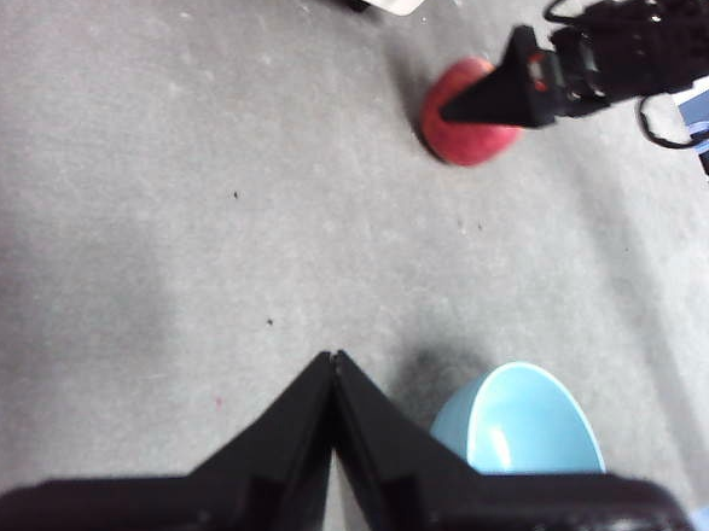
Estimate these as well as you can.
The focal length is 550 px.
I need to center on the bowl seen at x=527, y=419. Shift left or right? Answer: The answer is right.
In the direction the gripper is pointing, how far off is the bowl? Answer in cm. Answer: Estimated 18.6 centimetres.
Whether the apple is to the gripper's right. Answer: yes
how far ahead of the gripper tips is the apple along its axis
Answer in cm. Answer: Roughly 30.7 centimetres ahead of the tips.
In the wrist-mounted camera's frame, is an up or a down shift needed to point at the bowl? Answer: I'd say down.
